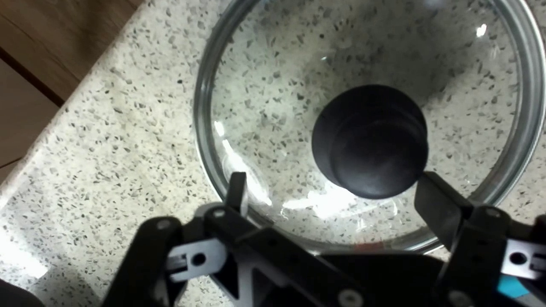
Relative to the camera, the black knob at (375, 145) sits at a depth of 13.1 centimetres.
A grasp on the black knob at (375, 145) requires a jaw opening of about 5.2 centimetres.
